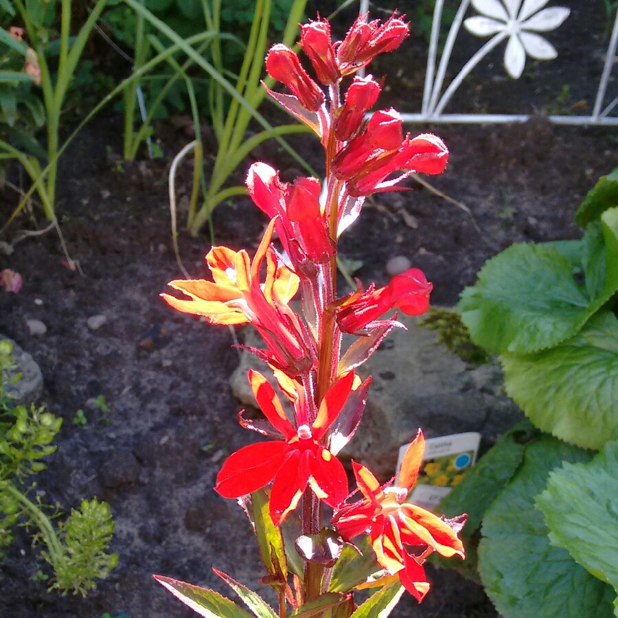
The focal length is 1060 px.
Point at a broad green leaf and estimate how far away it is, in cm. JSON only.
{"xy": [483, 491], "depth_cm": 59.8}
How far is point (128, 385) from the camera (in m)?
0.70
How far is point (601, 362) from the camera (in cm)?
57.5
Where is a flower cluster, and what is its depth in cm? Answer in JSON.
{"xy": [323, 311], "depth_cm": 35.5}
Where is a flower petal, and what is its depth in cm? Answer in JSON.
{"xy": [250, 468], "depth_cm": 33.9}
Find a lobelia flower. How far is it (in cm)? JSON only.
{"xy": [398, 523], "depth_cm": 35.7}
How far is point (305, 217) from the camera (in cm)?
32.7
